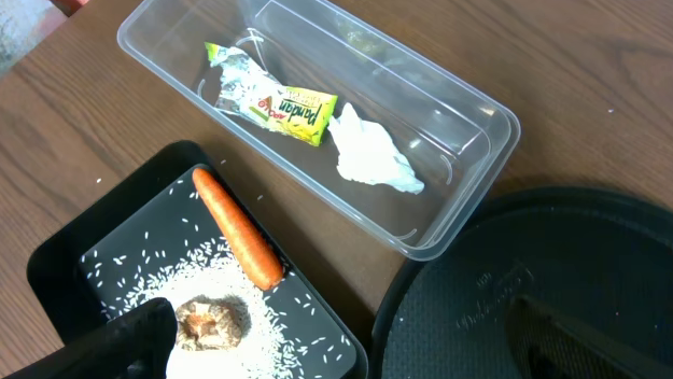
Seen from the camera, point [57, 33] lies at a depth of 42 centimetres.
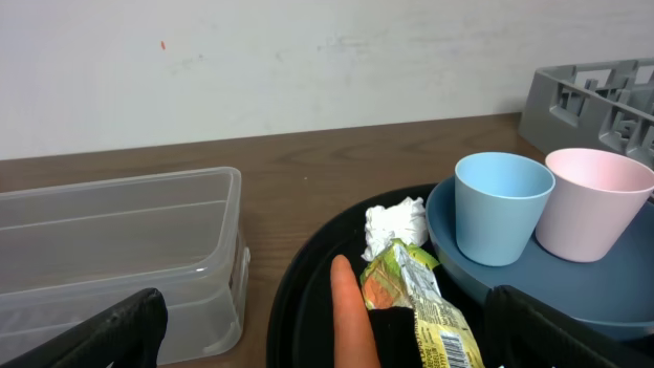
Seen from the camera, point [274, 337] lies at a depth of 25 centimetres.
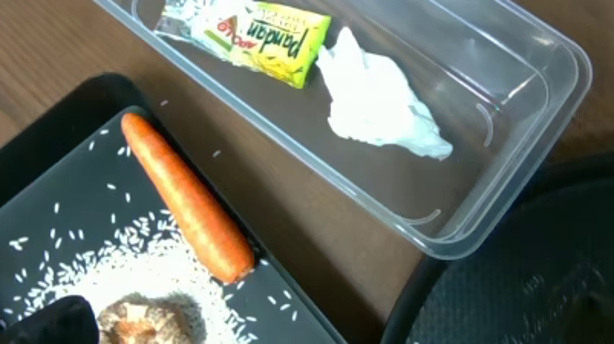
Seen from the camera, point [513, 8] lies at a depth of 25 centimetres.
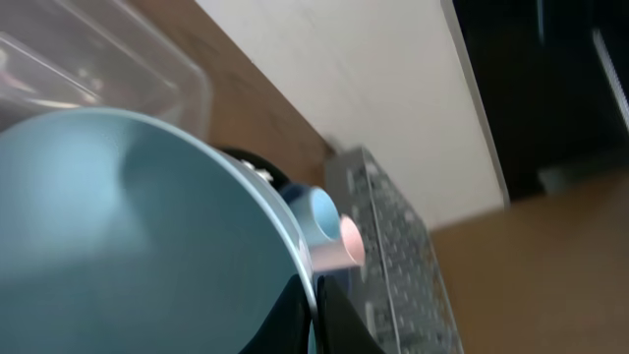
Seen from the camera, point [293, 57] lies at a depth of 63 centimetres.
